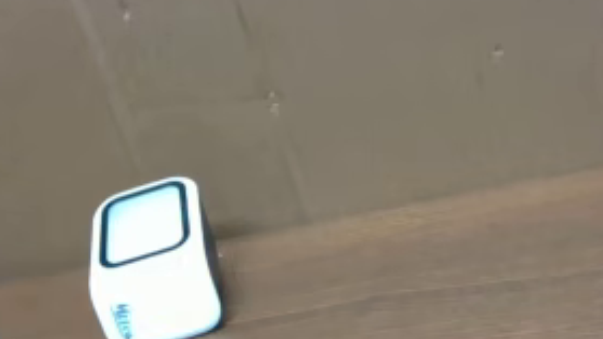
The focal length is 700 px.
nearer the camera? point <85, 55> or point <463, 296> Point <463, 296>.
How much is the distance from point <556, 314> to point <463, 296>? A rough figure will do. 7 centimeters.
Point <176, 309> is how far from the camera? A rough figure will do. 51 centimeters.
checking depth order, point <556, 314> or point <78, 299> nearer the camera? Point <556, 314>.
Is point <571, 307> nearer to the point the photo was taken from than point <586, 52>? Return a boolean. True
